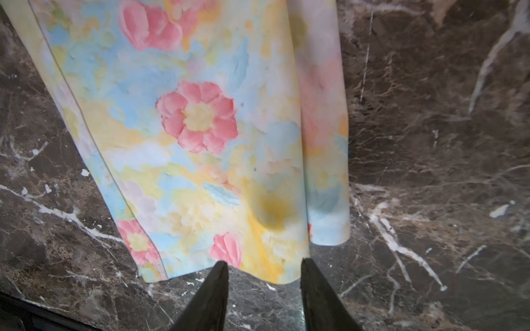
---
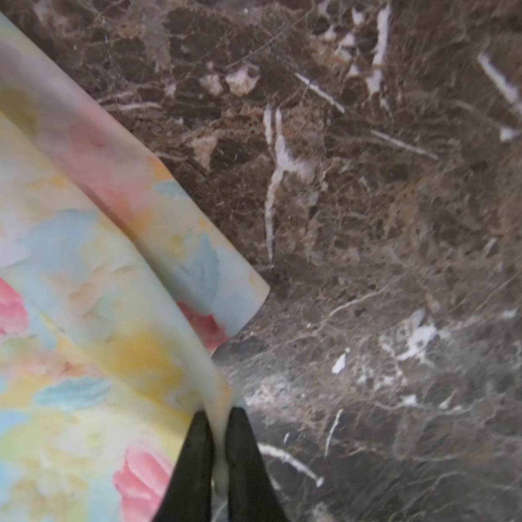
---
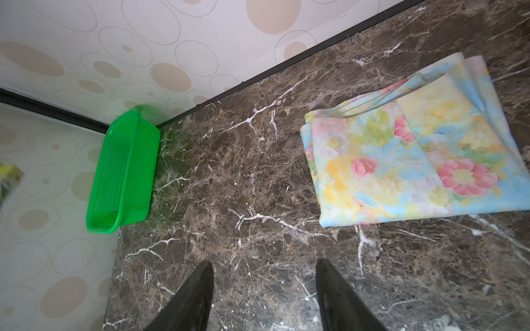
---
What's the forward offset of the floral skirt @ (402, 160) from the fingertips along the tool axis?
16.0 centimeters.
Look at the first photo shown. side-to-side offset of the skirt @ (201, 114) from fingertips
Left 4.0 centimeters.
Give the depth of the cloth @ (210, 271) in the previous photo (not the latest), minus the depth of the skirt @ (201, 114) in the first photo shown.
2.3 centimeters.
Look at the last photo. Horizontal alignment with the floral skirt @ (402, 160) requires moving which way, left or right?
Right.
